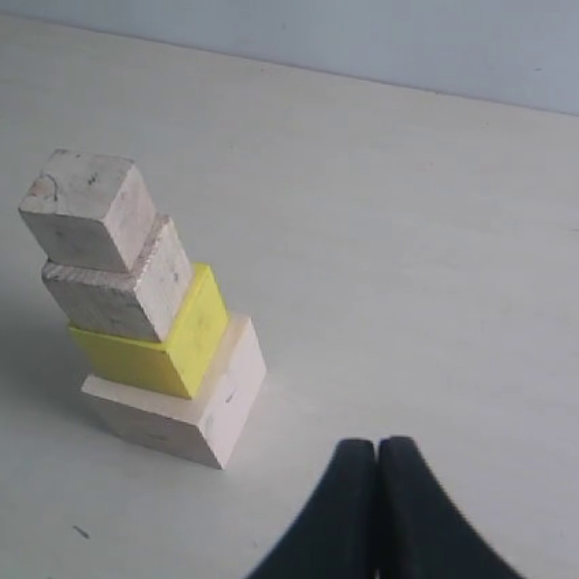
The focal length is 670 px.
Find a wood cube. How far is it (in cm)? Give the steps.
Position in the image: (86, 208)
Opposite edges: (80, 267), (94, 154)
Apparent size = √((94 − 80)² + (267 − 154)²) = 114 px
Actual size ≈ 5.4 cm
Depth = focal length × actual size ÷ apparent size = 670 × 5.4 ÷ 114 = 31.7 cm
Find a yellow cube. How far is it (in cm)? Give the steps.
Position in the image: (171, 368)
Opposite edges: (100, 376), (227, 313)
Apparent size = √((227 − 100)² + (376 − 313)²) = 142 px
Actual size ≈ 8.4 cm
Depth = focal length × actual size ÷ apparent size = 670 × 8.4 ÷ 142 = 39.6 cm
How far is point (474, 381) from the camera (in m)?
0.501
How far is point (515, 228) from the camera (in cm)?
58.2
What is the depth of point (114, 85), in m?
0.705
